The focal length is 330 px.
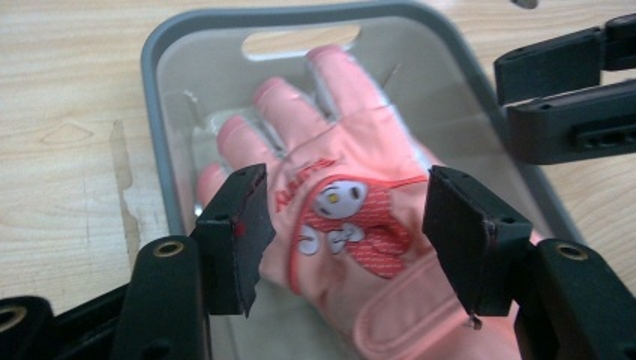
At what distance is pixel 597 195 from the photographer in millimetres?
302

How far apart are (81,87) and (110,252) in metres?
0.13

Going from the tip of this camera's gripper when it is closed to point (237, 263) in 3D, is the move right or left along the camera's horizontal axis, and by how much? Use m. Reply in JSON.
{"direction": "left", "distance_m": 0.027}

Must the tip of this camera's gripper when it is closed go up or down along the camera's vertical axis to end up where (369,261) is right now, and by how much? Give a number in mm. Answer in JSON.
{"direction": "down", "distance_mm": 21}

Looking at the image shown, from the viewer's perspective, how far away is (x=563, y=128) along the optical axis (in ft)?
0.36

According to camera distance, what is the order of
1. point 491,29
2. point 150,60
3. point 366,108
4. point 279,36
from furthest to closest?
1. point 491,29
2. point 279,36
3. point 150,60
4. point 366,108

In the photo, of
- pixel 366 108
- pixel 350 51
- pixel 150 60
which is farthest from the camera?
pixel 350 51

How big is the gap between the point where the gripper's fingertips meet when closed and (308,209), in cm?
1.5

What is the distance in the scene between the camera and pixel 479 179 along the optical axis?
0.22m

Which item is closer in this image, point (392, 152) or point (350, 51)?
point (392, 152)

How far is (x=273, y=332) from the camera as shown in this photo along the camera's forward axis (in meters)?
0.20

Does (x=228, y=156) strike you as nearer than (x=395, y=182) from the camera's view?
No

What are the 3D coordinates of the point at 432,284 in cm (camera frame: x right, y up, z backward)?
(3.4, -3.1, -9.8)

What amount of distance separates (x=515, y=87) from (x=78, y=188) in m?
0.27

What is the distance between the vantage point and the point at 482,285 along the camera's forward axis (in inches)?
2.73

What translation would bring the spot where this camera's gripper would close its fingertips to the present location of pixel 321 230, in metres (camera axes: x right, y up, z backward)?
(-0.008, -0.011, -0.008)

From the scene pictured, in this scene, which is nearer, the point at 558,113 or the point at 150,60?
the point at 558,113

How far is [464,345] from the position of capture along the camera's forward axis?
3.56 inches

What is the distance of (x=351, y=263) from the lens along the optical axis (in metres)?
0.12

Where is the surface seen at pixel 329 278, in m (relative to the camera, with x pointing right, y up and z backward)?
(0.004, -0.036, -0.121)

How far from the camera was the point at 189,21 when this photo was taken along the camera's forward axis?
17.8cm

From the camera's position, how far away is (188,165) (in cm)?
22.1

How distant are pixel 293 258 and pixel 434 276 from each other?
0.05m

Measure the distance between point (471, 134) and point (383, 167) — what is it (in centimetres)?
12.4

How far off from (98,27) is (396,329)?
1.038 feet

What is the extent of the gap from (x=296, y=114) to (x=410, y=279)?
85mm

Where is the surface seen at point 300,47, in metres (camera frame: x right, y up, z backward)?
(-0.012, 0.092, -0.224)
